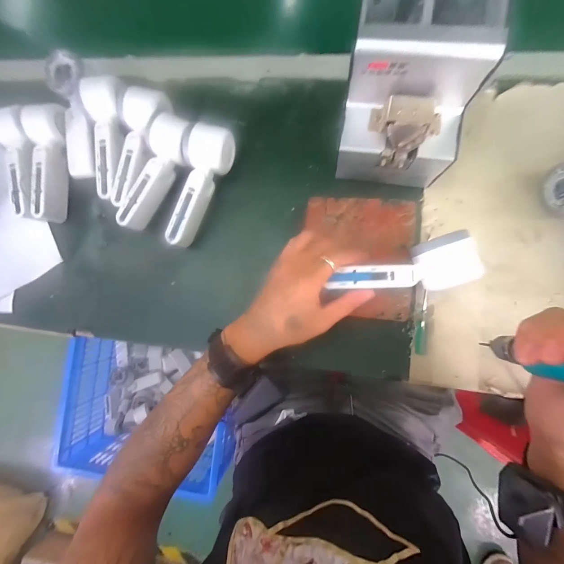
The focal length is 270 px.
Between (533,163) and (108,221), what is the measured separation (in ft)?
1.954

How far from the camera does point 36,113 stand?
371mm

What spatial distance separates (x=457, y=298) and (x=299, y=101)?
13.47 inches

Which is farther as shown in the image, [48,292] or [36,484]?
[36,484]

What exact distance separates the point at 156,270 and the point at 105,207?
12.3 centimetres

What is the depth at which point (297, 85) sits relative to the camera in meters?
0.382

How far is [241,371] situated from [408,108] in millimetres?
317

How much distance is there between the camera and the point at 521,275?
0.334 meters

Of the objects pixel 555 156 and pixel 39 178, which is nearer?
pixel 555 156

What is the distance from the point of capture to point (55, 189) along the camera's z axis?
0.399 m

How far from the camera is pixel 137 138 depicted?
0.374 meters

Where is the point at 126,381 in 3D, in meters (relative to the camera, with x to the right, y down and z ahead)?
(-0.487, 0.314, 0.855)

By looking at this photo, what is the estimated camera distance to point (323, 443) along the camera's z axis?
438 millimetres

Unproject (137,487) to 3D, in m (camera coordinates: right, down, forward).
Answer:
(-0.141, 0.200, 0.265)

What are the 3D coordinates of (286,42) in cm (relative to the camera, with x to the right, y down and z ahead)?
(0.9, -47.7, 54.4)

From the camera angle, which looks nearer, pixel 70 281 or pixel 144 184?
pixel 144 184

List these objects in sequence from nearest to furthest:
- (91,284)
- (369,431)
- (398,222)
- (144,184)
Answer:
(398,222) < (144,184) < (91,284) < (369,431)

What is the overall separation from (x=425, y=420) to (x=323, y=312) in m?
0.329

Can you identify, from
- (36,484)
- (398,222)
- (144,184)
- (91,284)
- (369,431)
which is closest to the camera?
(398,222)

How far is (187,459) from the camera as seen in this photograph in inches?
11.92

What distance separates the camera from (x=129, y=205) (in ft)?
1.224

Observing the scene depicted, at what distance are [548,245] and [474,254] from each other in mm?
141

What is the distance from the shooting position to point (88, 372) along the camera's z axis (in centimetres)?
75.9
